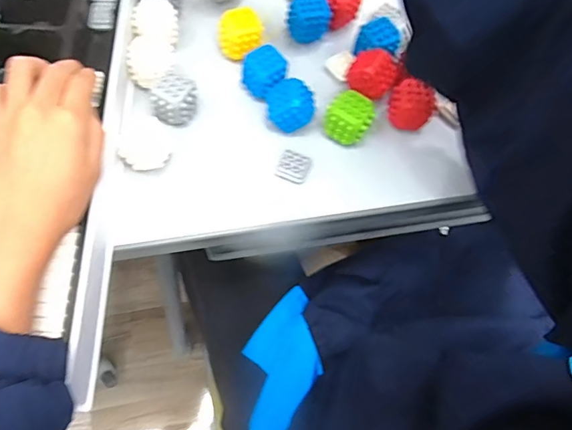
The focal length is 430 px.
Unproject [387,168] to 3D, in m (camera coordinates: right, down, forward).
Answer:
(0.087, -0.038, 0.410)

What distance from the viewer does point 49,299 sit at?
262 mm

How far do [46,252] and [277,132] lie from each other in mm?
230

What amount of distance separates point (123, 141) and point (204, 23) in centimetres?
15.8

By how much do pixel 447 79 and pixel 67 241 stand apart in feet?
0.949

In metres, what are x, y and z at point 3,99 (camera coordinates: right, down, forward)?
(-0.192, -0.077, 0.278)

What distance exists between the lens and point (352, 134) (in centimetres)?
38.8

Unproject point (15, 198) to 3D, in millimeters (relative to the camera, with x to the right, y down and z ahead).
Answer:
(-164, -10, 240)

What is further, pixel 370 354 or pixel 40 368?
pixel 370 354

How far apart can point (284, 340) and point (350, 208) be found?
173 millimetres

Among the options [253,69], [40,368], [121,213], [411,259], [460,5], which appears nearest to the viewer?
[40,368]

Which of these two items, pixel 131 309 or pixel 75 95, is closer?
pixel 75 95

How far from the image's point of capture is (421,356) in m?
0.424

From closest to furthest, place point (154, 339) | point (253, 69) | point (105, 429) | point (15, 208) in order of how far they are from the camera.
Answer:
point (15, 208), point (253, 69), point (105, 429), point (154, 339)

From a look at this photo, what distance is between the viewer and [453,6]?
0.933 feet

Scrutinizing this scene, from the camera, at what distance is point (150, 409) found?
0.819 m

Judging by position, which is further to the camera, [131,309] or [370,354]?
[131,309]

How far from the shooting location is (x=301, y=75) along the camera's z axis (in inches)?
17.76

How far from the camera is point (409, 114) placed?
1.327 feet

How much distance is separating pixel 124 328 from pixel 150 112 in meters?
0.638

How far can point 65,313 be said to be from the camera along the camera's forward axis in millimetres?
260

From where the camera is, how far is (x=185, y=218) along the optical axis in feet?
1.205

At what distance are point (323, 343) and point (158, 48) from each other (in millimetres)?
337
